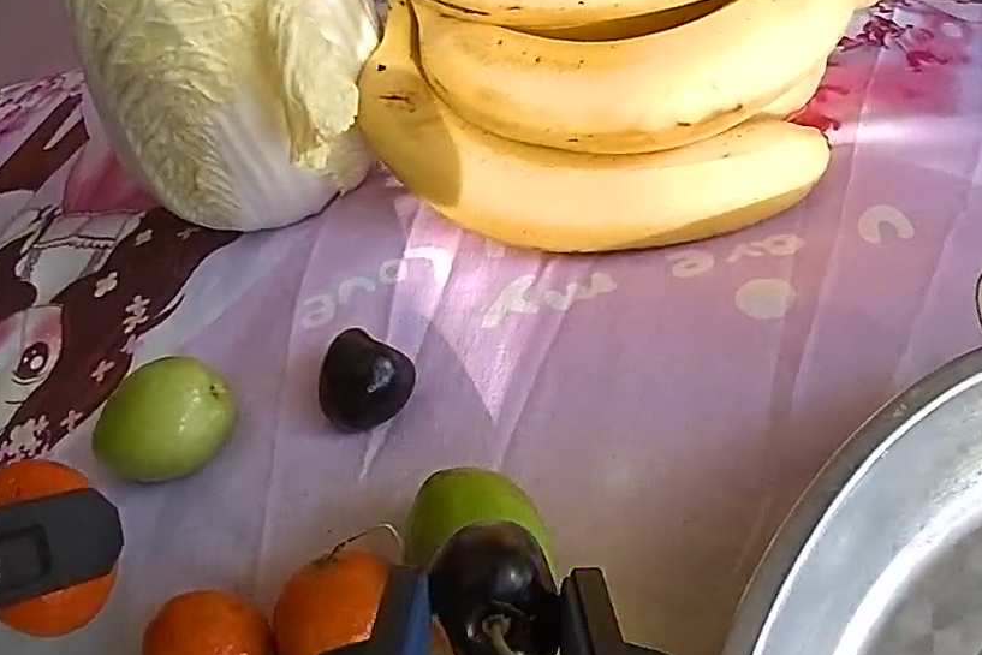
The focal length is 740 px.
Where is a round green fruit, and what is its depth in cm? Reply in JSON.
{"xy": [164, 418], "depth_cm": 21.9}
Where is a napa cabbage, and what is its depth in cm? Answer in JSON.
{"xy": [215, 16], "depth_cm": 19.0}
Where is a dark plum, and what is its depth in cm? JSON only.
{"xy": [492, 599], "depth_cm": 11.4}
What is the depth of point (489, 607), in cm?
11.4
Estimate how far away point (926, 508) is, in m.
0.160
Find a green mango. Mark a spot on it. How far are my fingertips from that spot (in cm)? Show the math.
Where the fingertips would meet: at (492, 596), depth ~ 12.9 cm
Green mango: at (474, 502), depth ~ 17.6 cm
Ahead = object depth - fingertip depth = 17.6 - 12.9 = 4.7 cm
Right of the fingertips ~ -0.4 cm
Down from the fingertips ~ -1.0 cm
Straight-line distance = sqrt(ahead**2 + right**2 + down**2) = sqrt(4.7**2 + (-0.4)**2 + (-1.0)**2) = 4.8 cm
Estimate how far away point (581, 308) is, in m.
0.237
